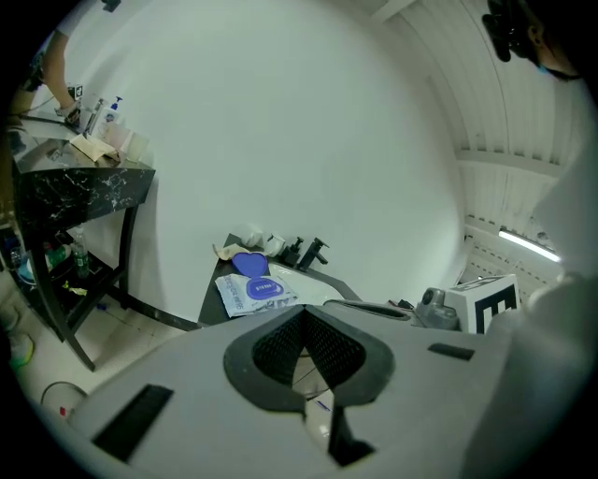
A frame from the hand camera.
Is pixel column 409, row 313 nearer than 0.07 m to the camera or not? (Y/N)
N.
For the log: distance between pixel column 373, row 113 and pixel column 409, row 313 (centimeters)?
Approximately 96.0 cm.
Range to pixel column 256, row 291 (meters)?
Looks like 0.309 m.
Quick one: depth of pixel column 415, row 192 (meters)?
Roughly 0.899 m from the viewpoint.
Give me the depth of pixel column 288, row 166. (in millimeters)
Depth: 567 mm.
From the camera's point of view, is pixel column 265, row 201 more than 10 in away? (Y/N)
Y.
